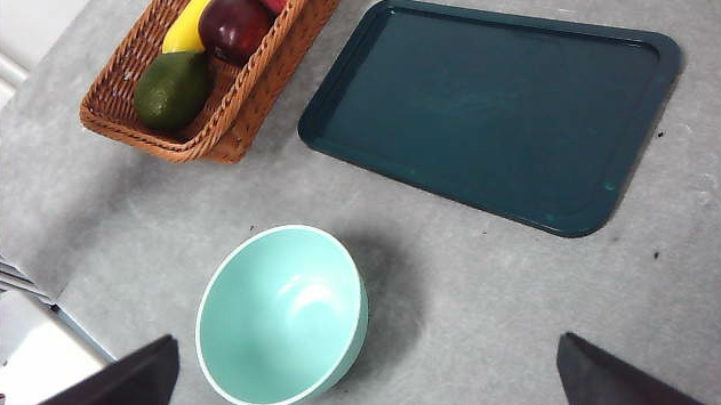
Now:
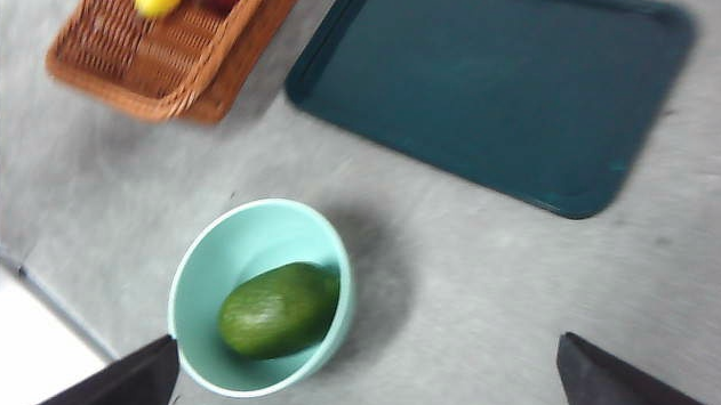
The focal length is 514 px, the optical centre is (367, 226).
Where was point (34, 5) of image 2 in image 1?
[69, 62]
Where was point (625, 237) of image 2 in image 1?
[621, 253]
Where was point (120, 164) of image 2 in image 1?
[148, 204]
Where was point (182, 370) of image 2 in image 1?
[205, 394]
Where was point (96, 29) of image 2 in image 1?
[126, 80]
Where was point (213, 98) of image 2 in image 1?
[233, 140]
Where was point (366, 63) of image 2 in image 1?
[372, 102]
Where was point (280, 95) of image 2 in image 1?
[294, 134]
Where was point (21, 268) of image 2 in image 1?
[54, 306]
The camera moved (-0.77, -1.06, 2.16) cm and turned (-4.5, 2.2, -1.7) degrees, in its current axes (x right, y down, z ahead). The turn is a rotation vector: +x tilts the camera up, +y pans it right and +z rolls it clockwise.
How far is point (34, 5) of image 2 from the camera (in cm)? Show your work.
Same point in image 1: (69, 62)
Lens distortion: small
With the camera's turn undone = (69, 62) rotated by (4.5, -2.2, 1.7) degrees = (38, 2)
Shift in x = 38 - 34 = 4 px, too small to triangulate
Depth: about 61.9 cm
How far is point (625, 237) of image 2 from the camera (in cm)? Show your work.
Same point in image 1: (621, 253)
Lens distortion: small
With the camera's turn undone = (621, 253) rotated by (4.5, -2.2, 1.7) degrees = (596, 220)
Shift in x = 596 - 625 = -29 px
Pixels from centre = 596 - 367 = 229 px
Depth = (focal length * move right - pixels from centre * move ahead) / shift = (514 * (-0.77) - 229 * 2.16) / (-29) = (-395.78 - 494.64) / (-29) = -890.42 / (-29) = 30.7 cm
